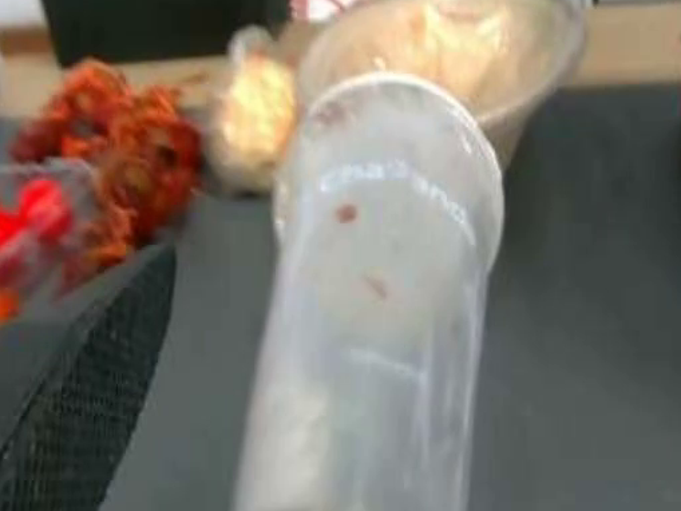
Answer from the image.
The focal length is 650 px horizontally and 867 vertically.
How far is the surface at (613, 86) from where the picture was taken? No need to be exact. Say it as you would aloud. forty-seven centimetres
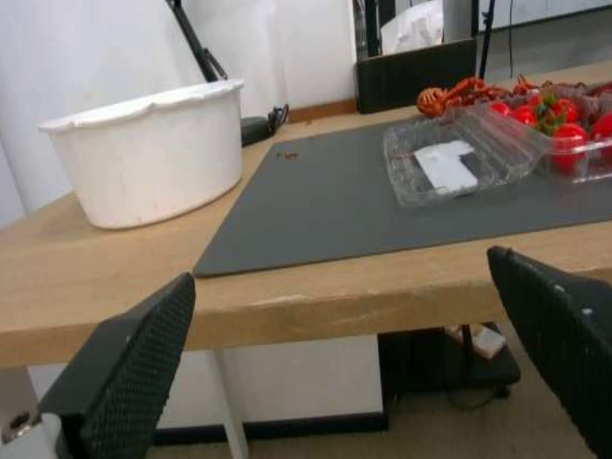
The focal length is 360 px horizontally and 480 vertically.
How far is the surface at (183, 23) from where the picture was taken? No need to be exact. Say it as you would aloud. seventy-four centimetres
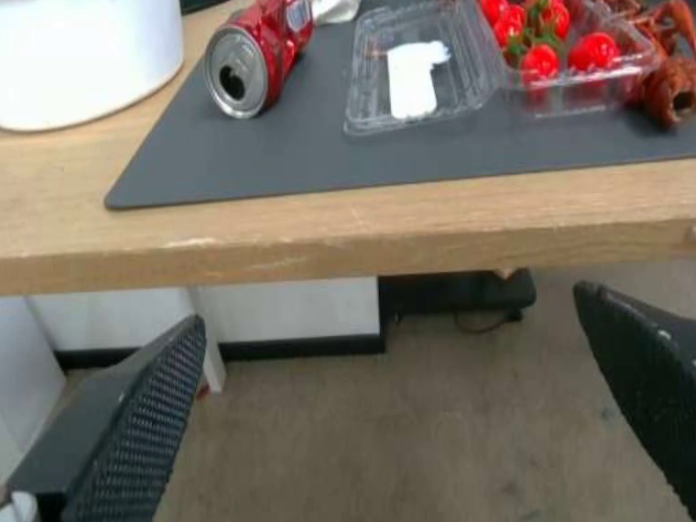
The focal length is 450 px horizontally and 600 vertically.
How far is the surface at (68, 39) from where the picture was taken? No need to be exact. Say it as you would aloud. thirty-five centimetres
